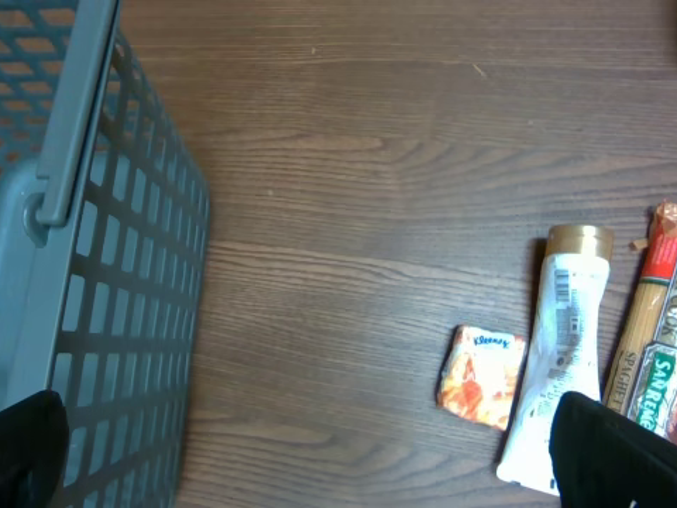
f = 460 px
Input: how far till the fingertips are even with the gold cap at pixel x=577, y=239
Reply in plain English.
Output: Measured along the approach axis, the fingertips are short of the gold cap at pixel x=577, y=239 by 0.261 m.
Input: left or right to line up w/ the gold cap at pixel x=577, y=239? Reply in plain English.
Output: To line up with the gold cap at pixel x=577, y=239, the gripper must shift right.
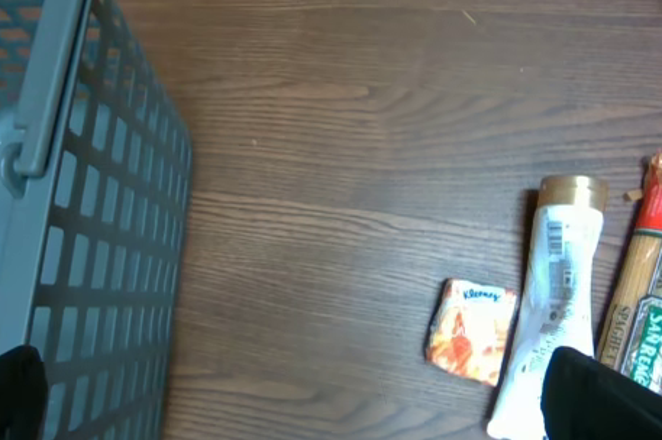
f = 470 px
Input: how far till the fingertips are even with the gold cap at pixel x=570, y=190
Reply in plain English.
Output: Measured along the approach axis, the fingertips are short of the gold cap at pixel x=570, y=190 by 0.261 m.
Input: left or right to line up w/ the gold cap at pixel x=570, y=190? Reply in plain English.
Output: To line up with the gold cap at pixel x=570, y=190, the gripper must shift right.
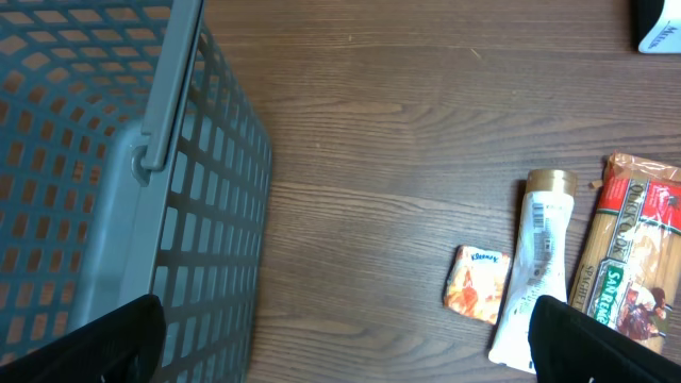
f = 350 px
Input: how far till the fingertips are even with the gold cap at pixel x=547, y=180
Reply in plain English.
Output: Measured along the approach axis, the fingertips are short of the gold cap at pixel x=547, y=180 by 0.262 m.
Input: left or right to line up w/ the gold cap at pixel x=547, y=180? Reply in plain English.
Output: To line up with the gold cap at pixel x=547, y=180, the gripper must shift right.
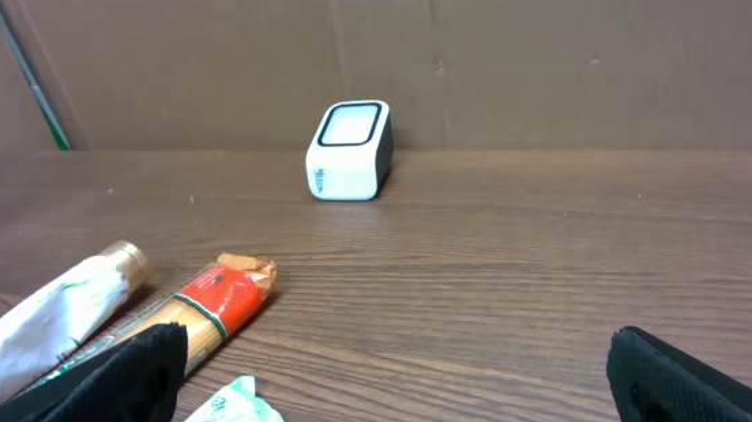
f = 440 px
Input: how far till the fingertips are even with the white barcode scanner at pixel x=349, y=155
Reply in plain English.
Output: Measured along the approach axis, the fingertips are short of the white barcode scanner at pixel x=349, y=155 by 0.416 m.
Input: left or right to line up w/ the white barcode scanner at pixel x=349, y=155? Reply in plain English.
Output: To line up with the white barcode scanner at pixel x=349, y=155, the gripper must shift left.
